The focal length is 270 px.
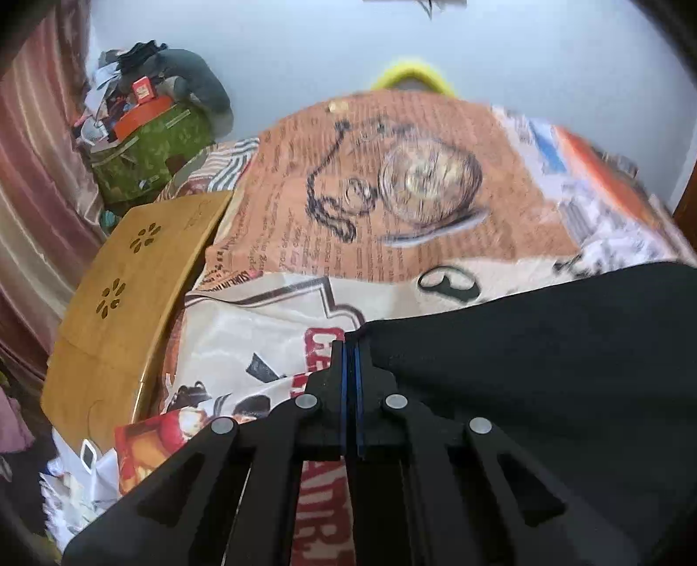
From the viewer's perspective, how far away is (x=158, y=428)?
0.148 m

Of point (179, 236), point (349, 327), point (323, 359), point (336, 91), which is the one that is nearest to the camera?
point (323, 359)

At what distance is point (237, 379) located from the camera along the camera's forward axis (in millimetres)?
193

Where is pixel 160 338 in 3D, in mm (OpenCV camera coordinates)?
(-240, 71, 280)

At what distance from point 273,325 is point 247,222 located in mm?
141

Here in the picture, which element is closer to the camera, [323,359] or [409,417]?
[409,417]

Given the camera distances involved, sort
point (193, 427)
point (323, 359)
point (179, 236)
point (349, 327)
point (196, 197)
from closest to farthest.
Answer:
point (193, 427)
point (323, 359)
point (349, 327)
point (179, 236)
point (196, 197)

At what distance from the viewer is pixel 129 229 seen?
0.425 meters

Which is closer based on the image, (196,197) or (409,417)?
(409,417)

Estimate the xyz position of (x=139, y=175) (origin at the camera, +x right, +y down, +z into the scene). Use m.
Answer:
(-0.937, -0.475, 0.868)

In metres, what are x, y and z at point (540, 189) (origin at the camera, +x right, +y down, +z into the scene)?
(0.237, -0.115, 0.258)

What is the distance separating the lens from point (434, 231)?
0.284 meters

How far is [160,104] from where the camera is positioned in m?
0.749

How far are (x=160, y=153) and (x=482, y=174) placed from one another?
1.158 meters

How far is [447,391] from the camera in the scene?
10.5 centimetres

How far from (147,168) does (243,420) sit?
3.916ft

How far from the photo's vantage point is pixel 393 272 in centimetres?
27.2

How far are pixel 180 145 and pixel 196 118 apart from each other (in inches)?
7.43

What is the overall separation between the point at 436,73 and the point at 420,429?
4.066 feet

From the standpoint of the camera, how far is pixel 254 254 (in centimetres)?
26.8

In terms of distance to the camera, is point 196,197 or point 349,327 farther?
point 196,197

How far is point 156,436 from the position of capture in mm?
143

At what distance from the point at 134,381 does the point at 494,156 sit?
0.547 m
